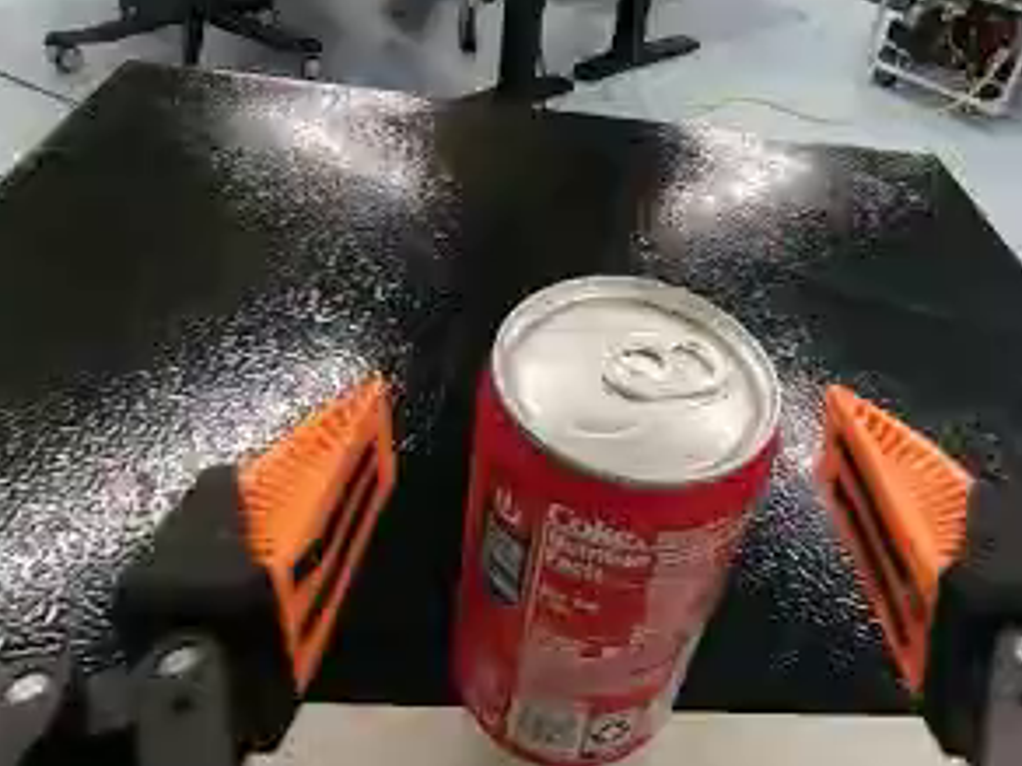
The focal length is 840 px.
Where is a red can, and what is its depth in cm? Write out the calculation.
Pixel: (610, 599)
Edge pixels: (467, 508), (738, 539)
Apparent size = sqrt((738 - 467)**2 + (539 - 508)**2) = 273 px
Real size ~ 5.1 cm
Distance = focal length * real size / apparent size = 840 * 5.1 / 273 = 15.7 cm
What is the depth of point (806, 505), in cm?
27.6
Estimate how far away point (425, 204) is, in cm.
38.9
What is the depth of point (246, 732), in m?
0.110
